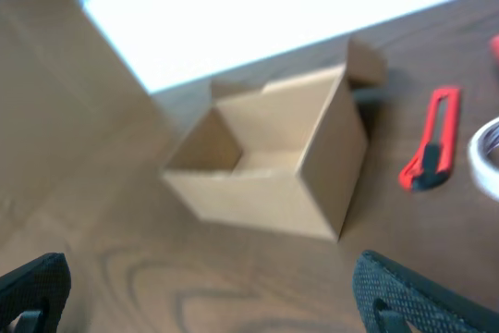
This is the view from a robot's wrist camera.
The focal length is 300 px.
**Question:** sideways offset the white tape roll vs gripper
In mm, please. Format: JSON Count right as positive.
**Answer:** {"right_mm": 238}

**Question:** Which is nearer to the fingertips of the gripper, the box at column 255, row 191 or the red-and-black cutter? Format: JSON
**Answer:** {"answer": "box"}

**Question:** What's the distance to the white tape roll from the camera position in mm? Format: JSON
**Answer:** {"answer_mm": 252}

